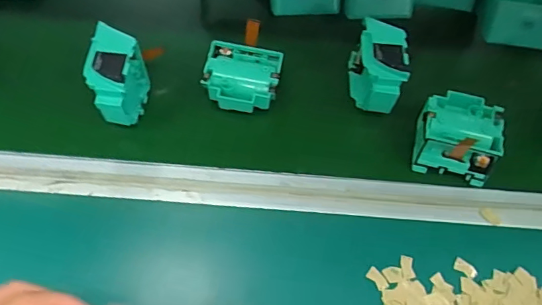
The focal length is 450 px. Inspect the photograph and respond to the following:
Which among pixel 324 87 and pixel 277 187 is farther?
pixel 324 87

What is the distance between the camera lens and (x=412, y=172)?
17.79 inches

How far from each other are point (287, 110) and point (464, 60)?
0.217m

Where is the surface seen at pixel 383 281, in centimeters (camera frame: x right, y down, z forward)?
(10.0, 11.5, 40.1)

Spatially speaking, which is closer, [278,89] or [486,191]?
[486,191]

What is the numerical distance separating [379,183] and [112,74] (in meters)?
0.272

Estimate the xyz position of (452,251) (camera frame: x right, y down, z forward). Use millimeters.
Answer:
(167, 91, 414)

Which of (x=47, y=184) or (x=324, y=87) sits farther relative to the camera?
(x=324, y=87)

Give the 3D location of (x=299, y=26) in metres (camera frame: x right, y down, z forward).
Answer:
(0.035, -0.156, 0.558)

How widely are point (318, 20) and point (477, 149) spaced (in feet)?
0.847

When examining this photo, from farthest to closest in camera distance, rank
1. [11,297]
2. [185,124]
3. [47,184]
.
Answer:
[185,124], [47,184], [11,297]

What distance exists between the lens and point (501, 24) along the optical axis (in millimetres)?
492

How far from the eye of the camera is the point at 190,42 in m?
0.529

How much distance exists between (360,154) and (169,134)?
0.200 metres

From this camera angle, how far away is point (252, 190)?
1.413 feet

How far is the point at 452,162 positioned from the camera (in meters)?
0.440

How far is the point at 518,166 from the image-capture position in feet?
1.666

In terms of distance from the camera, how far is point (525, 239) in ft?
1.373

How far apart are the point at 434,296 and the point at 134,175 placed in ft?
0.971

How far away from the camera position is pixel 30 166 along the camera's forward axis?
431mm

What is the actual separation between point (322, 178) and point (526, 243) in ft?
0.645

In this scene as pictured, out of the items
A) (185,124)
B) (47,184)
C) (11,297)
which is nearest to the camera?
(11,297)

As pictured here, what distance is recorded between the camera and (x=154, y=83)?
0.486 metres
